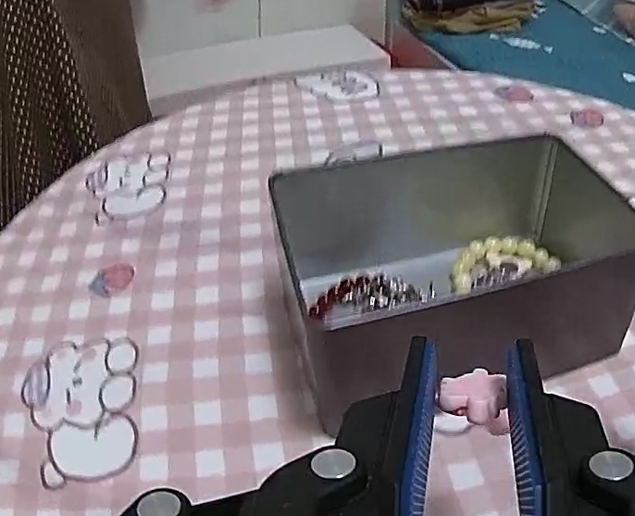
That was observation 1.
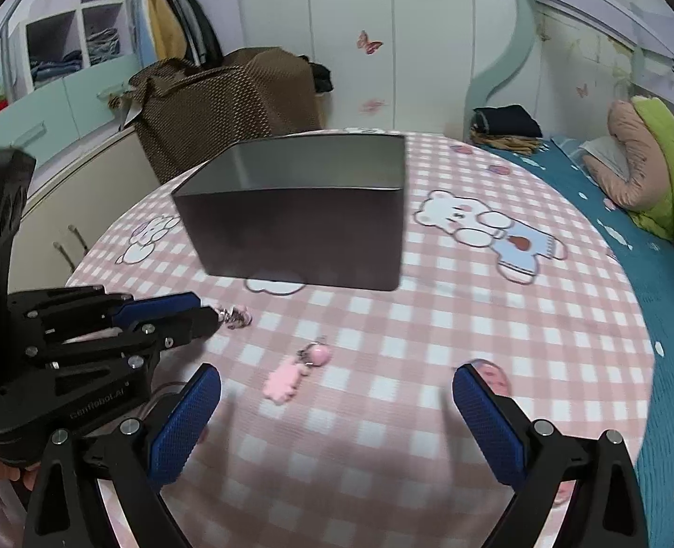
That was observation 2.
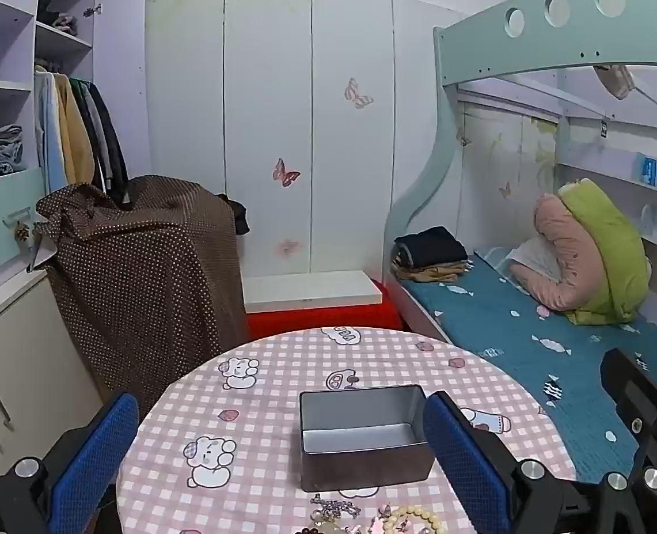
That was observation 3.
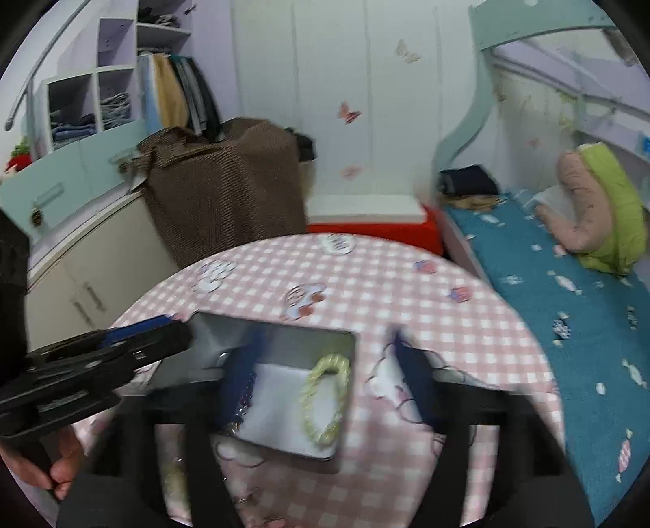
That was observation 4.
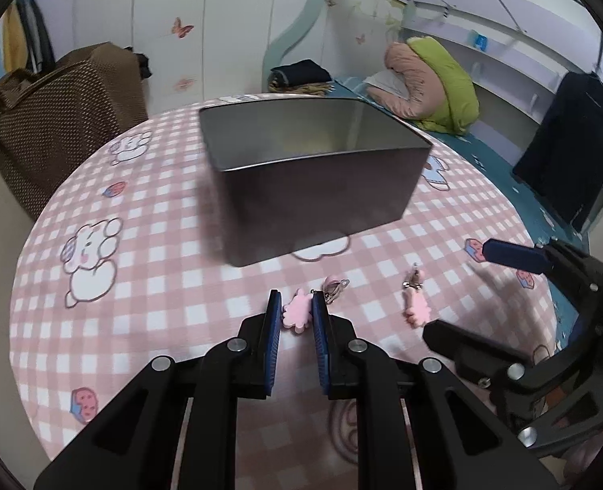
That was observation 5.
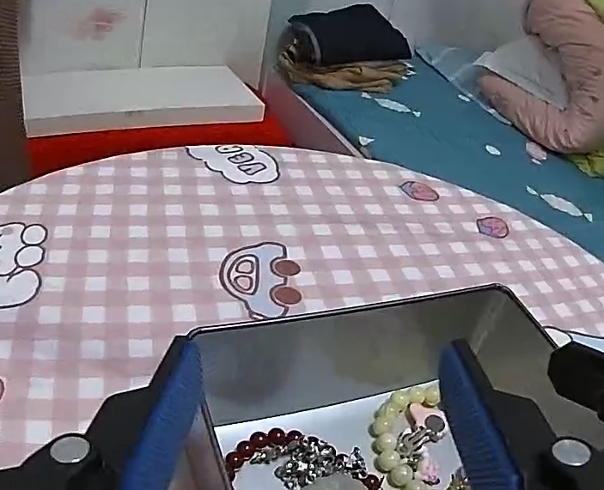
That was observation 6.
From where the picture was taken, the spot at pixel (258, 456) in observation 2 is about 10.8 centimetres away.
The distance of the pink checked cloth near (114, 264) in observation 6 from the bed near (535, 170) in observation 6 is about 115.0 centimetres.
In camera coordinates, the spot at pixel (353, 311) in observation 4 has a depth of 28.1 centimetres.
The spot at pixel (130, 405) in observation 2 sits 8.2 centimetres from the camera.
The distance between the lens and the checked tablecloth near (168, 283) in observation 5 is 13.1 centimetres.
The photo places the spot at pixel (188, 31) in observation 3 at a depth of 124.8 centimetres.
